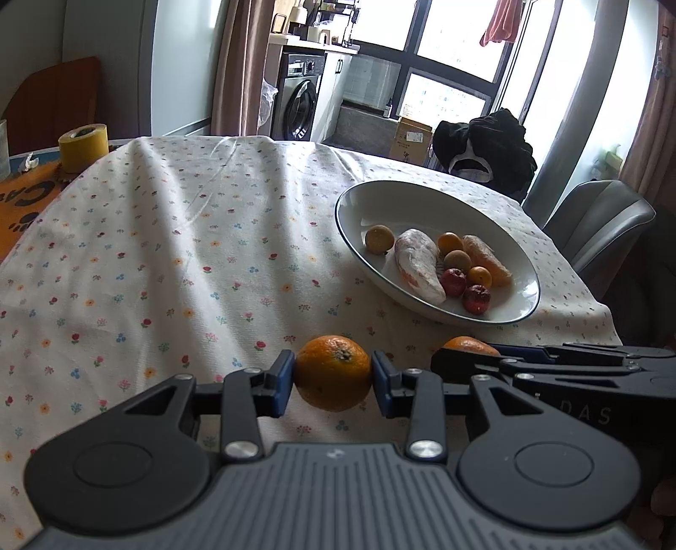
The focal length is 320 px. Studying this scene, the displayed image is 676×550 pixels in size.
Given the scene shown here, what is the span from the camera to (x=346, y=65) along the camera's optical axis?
7.292 ft

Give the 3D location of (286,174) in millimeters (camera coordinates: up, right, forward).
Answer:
(120, -61, 361)

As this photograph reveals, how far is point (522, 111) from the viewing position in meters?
1.51

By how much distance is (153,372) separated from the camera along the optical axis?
16.1cm

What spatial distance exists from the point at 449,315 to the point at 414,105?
9.325 feet

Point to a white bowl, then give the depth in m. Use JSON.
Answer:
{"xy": [380, 199], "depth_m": 0.326}

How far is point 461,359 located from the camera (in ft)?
0.50

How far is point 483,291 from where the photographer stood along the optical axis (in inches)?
9.87

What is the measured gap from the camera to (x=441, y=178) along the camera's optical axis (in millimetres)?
515

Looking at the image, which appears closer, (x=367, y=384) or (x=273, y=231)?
(x=367, y=384)

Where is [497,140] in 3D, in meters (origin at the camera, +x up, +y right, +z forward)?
(0.530, 0.624, 1.040)

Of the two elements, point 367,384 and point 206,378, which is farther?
point 206,378

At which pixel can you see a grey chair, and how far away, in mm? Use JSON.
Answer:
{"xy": [601, 224], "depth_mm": 840}

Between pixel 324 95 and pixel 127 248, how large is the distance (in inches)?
88.17

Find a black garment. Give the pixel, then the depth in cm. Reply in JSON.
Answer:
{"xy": [486, 146], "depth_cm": 106.3}

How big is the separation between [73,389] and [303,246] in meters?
0.22

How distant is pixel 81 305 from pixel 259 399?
18.1cm

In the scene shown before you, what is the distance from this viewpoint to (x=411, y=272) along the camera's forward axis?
0.828ft

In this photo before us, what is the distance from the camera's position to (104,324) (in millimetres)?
171

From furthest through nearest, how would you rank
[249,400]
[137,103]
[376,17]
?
[376,17], [137,103], [249,400]
